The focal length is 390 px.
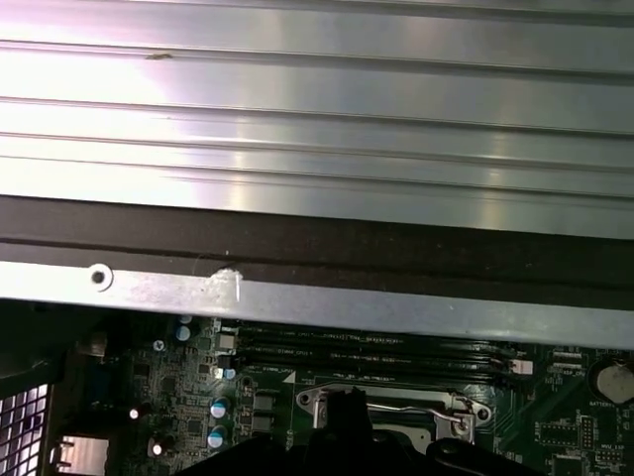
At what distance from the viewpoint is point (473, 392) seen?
20.6 cm

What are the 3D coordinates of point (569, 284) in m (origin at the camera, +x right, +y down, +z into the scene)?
(0.043, 0.007, 0.066)

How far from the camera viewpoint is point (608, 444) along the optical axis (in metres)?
0.20

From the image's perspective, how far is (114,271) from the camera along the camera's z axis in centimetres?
6.9

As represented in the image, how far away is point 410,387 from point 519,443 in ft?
0.21

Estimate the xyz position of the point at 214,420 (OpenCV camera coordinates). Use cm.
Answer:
(-5.4, 9.5, 21.0)

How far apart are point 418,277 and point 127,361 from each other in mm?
200

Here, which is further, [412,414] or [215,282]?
[412,414]

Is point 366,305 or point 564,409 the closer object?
point 366,305

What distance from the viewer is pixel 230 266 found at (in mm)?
68

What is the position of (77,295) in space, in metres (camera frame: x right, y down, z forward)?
(-0.042, 0.009, 0.069)

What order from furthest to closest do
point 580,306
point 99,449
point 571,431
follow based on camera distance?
point 571,431
point 99,449
point 580,306

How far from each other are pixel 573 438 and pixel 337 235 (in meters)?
0.22

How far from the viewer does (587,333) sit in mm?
66

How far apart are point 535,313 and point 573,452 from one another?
7.63 inches

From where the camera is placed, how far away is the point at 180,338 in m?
0.21

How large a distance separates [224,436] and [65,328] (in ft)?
0.34

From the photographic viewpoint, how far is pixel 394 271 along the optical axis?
67mm

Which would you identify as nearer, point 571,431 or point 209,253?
point 209,253

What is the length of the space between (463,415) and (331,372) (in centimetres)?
7.2

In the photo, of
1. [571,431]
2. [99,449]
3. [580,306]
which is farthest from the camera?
[571,431]

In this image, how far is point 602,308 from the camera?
6.6 centimetres

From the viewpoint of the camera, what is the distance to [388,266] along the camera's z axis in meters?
0.07
